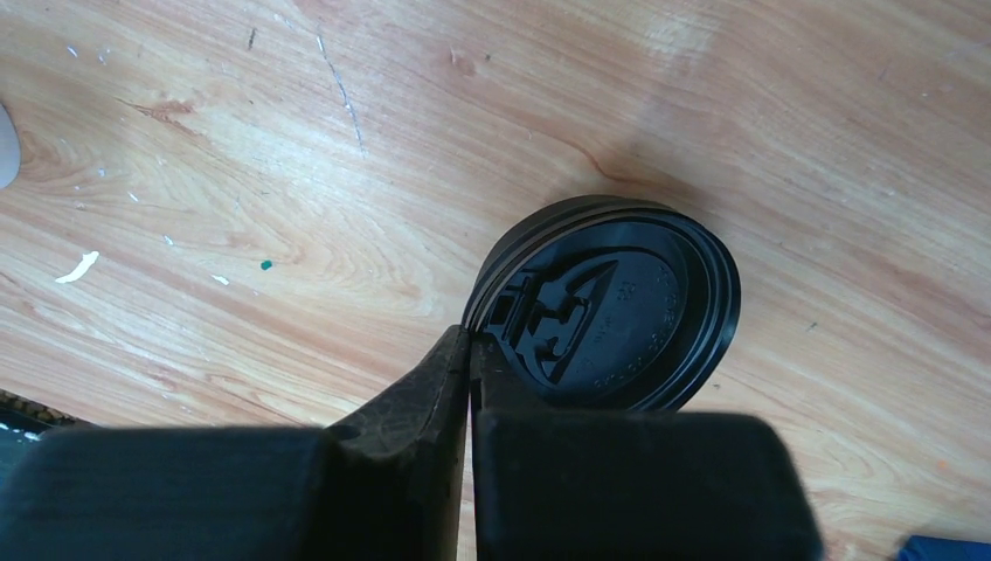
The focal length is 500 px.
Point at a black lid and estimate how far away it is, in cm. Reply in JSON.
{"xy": [603, 300], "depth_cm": 16.0}
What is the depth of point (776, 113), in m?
0.15
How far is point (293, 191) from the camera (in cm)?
19.2
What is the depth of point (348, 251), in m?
0.20
